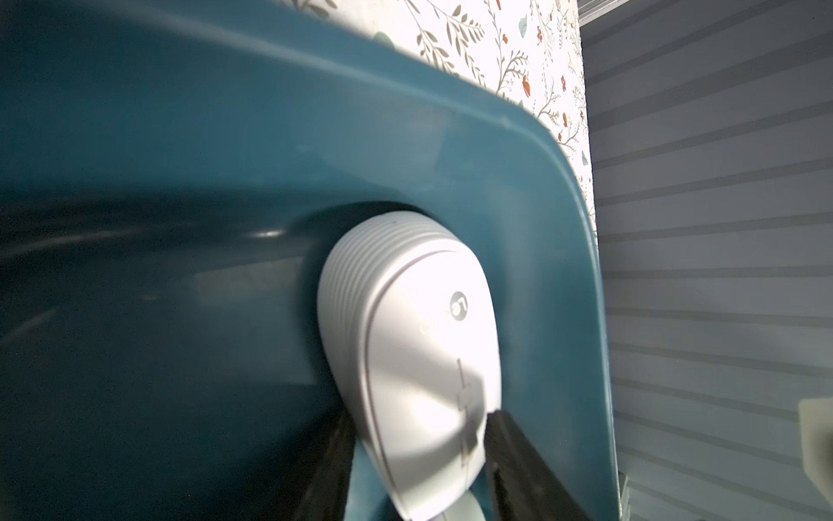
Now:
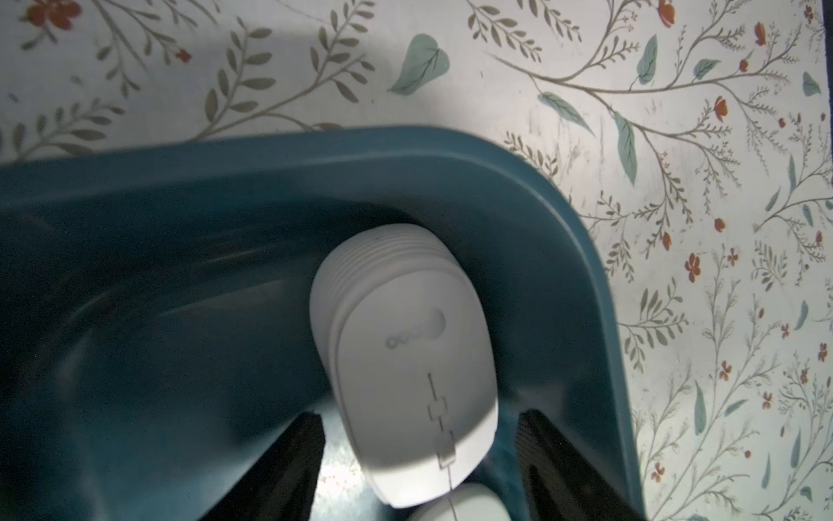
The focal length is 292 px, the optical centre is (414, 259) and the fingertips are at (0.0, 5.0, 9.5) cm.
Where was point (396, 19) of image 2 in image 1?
[361, 9]
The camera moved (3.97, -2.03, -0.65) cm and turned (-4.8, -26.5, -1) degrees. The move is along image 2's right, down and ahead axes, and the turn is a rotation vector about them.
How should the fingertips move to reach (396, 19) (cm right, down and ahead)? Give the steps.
In image 1: (361, 9)
Lens distortion: small
Without the rotation = (361, 9) rotated by (4.8, 26.5, 1) degrees = (506, -45)
Disparity in x = 506 - 396 = 110 px
Pixels from centre = 506 - 414 = 92 px
Depth = (focal length · move right - pixels from centre · move ahead) / disparity = (292 · 3.97 - 92 · (-0.65)) / 110 = (1159.24 - (-59.8)) / 110 = 1219.04 / 110 = 11.1 cm
Right of the camera ≈ -0.7 cm
Down from the camera ≈ -8.6 cm
Offset = (right, down, depth) - fingertips = (-0.7, -8.6, 11.1) - (0.0, 5.0, 9.5) = (-0.7, -13.6, 1.6) cm
Is that point where the fingertips would close? no
